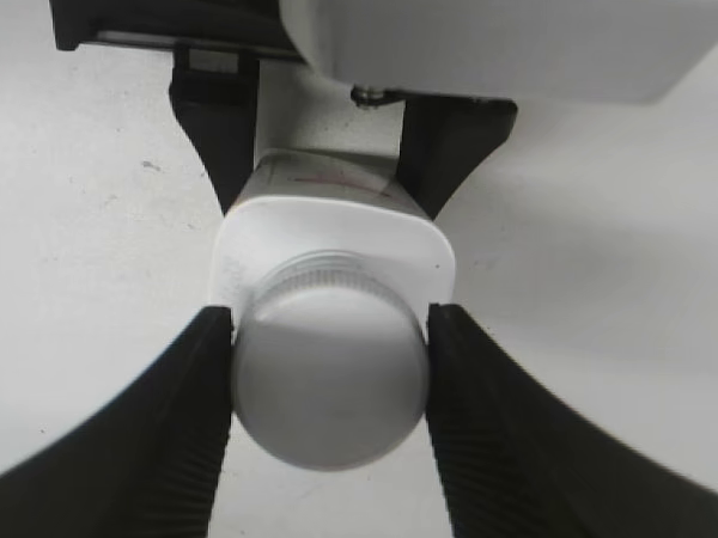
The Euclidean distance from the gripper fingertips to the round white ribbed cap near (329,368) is 0.5 inches.
